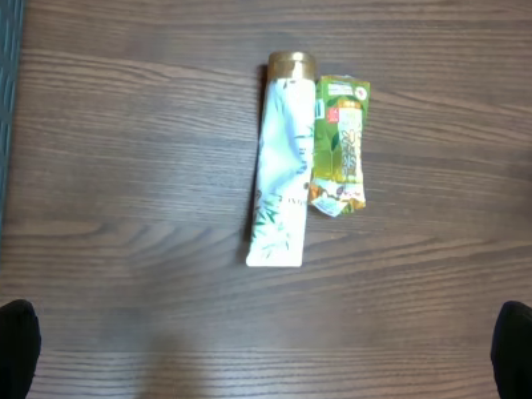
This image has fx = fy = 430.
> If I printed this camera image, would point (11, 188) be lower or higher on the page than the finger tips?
Higher.
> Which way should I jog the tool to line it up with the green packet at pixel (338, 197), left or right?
Right!
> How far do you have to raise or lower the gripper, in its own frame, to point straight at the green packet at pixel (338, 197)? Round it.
Down: 5 in.
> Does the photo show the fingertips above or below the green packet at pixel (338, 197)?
Below.
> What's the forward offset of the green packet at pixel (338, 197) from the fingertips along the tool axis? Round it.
About 12 in.
